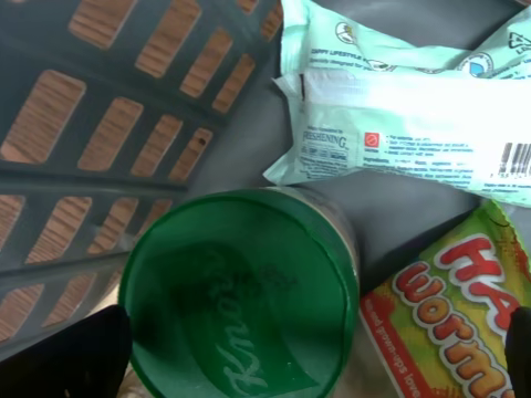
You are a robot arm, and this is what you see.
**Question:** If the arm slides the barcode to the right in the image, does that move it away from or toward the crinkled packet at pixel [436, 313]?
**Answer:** Away from.

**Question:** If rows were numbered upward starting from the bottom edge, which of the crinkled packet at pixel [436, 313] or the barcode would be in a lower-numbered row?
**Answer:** The crinkled packet.

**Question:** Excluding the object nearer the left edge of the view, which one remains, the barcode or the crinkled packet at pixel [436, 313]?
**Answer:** The barcode.

